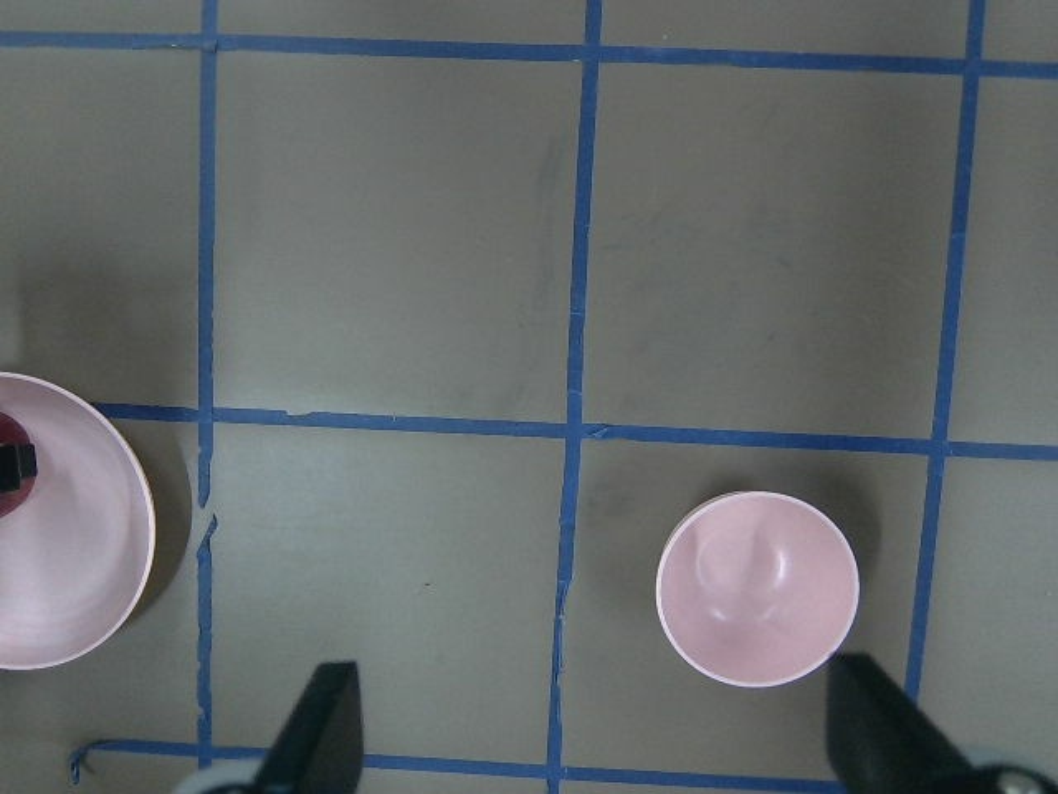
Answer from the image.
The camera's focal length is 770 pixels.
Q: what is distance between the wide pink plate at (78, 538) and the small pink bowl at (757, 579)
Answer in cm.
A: 45.8
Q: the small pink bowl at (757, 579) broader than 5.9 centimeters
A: Yep.
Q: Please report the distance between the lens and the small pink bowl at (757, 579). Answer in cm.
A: 50.9
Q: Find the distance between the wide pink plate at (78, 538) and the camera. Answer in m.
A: 0.518
